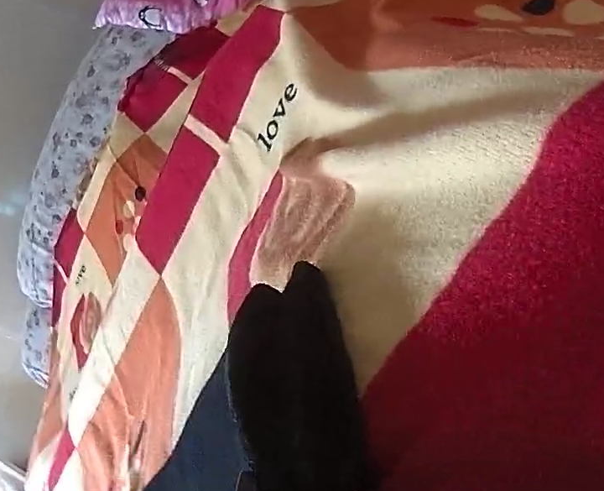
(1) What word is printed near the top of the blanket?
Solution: "love"
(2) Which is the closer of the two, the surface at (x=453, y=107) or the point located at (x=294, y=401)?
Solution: The point located at (x=294, y=401).
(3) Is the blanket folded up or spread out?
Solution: Spread out
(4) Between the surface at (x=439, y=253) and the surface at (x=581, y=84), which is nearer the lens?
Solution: The surface at (x=581, y=84).
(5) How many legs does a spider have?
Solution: A spider has eight legs.
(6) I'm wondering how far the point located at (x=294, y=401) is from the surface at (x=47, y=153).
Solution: Around 49.4 in.
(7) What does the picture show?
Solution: A bed covered with a red, cream and orange blanket, with the dark tips of a gripper reaching over it.
